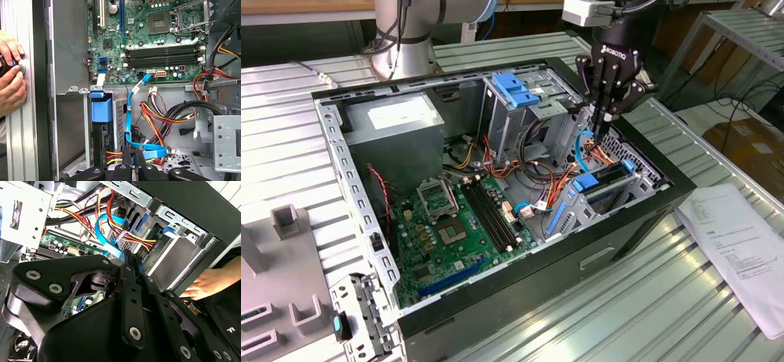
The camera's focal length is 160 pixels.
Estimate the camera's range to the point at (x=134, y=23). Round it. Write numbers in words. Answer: thirty-four centimetres
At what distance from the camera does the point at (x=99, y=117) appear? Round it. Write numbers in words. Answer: twenty-one centimetres
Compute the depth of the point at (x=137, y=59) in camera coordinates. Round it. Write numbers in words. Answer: thirty-three centimetres
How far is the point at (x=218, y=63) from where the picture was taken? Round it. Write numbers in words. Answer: thirty centimetres
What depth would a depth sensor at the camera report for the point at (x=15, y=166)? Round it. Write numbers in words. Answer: forty-three centimetres
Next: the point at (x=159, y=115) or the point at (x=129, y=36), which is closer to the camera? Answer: the point at (x=159, y=115)
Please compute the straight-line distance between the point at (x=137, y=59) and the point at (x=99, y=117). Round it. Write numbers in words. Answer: seventeen centimetres
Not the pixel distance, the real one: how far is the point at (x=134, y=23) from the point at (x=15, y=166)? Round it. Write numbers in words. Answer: forty-nine centimetres
